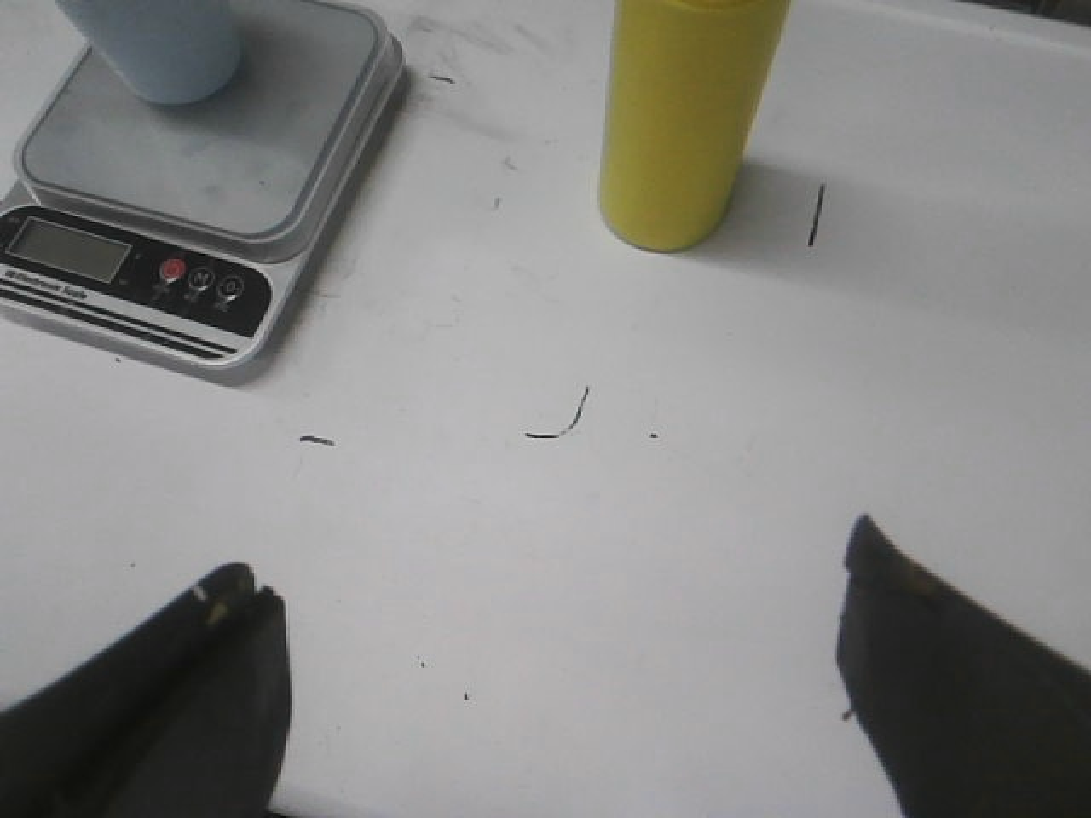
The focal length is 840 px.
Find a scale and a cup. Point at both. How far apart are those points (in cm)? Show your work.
Scale: at (164, 229), depth ≈ 38.3 cm
Cup: at (691, 60), depth ≈ 29.4 cm
Offset across the image ≈ 22.7 cm
Depth offset = 38.3 − 29.4 = 8.9 cm
Total distance = √(offset across the image² + depth offset²) = √(22.7² + 8.9²) = 24.4 cm
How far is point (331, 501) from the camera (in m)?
0.36
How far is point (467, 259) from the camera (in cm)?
40.8
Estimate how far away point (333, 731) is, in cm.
31.9
